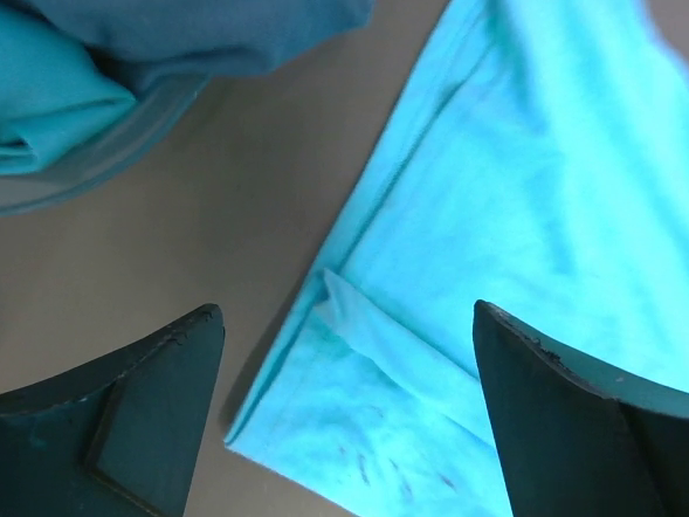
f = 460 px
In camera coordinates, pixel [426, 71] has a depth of 23.1 centimeters.
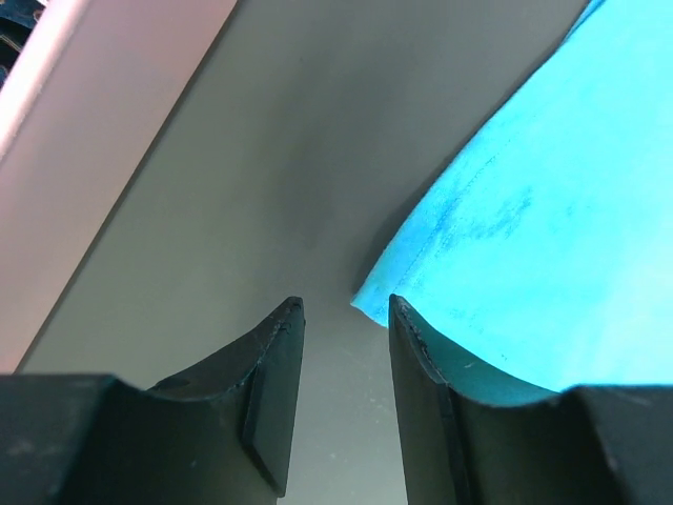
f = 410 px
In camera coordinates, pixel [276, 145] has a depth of 15.7 centimeters.
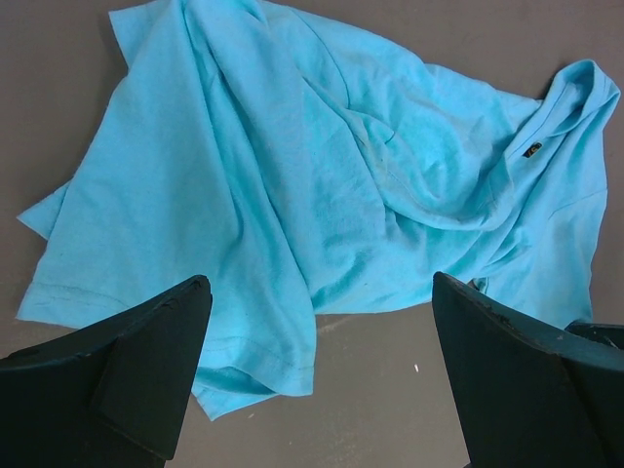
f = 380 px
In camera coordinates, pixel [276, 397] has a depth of 26.8 centimeters.
